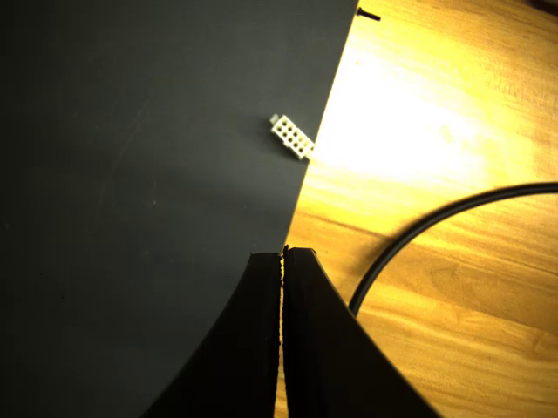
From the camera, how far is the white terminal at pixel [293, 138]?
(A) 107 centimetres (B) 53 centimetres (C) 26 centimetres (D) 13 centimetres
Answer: (C) 26 centimetres
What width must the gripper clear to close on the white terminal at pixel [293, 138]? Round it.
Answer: 1 centimetre
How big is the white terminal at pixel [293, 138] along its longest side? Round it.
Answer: 3 centimetres
